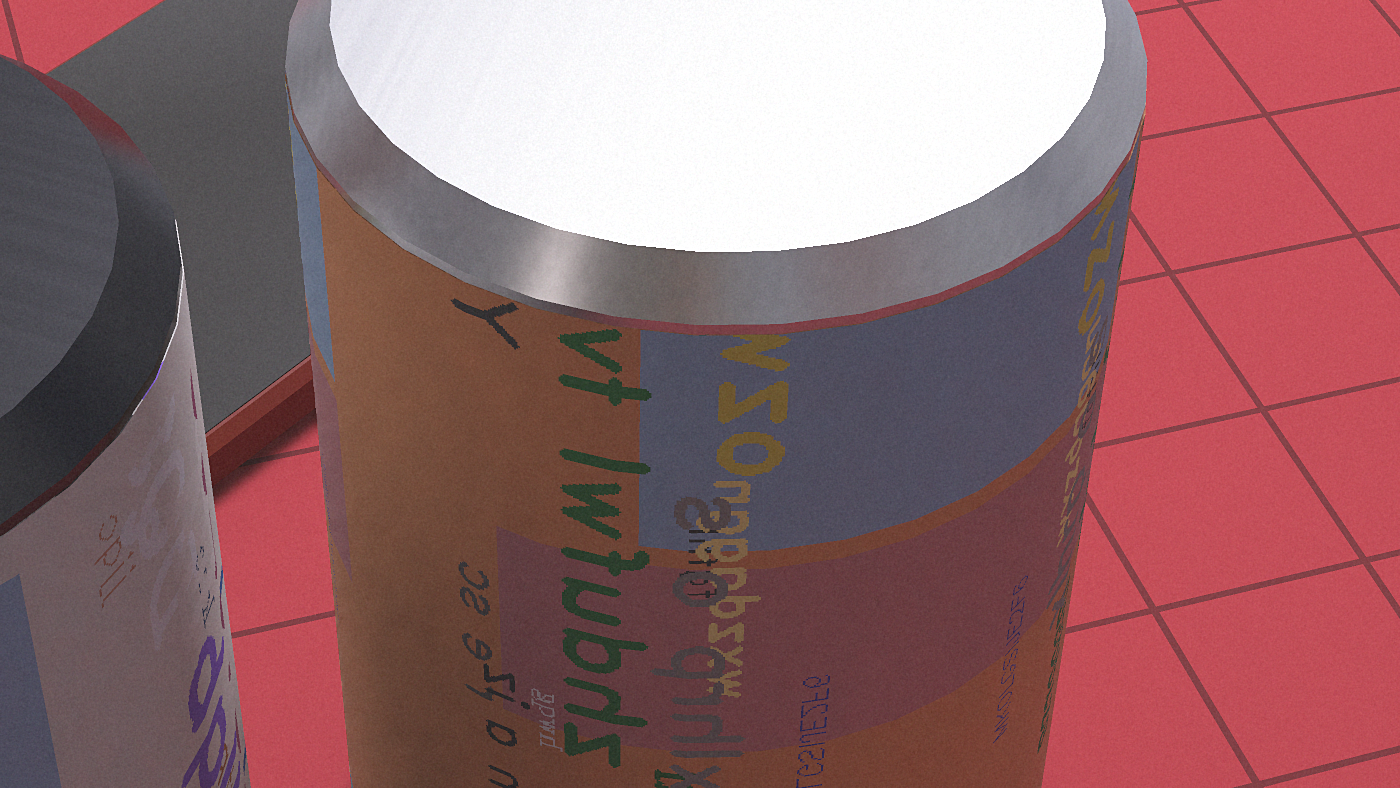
Which is farther out, the point at <517, 536> or the point at <180, 51>?
(A) the point at <517, 536>
(B) the point at <180, 51>
Answer:
B
How far is the point at <146, 402> away from the point at <517, 536>?
(A) 51 mm
(B) 21 mm
(C) 32 mm
(D) 13 mm
Answer:
A
The point at <146, 402> is how far from the camera?
(A) 1446 mm
(B) 393 mm
(C) 205 mm
(D) 753 mm
Answer:
C
What depth does the camera see the point at <210, 370> at?
(A) 1526 mm
(B) 367 mm
(C) 748 mm
(D) 180 mm
Answer:
B
Report the depth value at the point at <280, 82>.
(A) 410 mm
(B) 252 mm
Answer:
A
Compute the depth of the point at <182, 247> in camera coordinates.
(A) 273 mm
(B) 384 mm
Answer:
B
Can you tell if the point at <196, 657> is more than 300 mm away from the camera?
(A) No
(B) Yes
Answer:
A
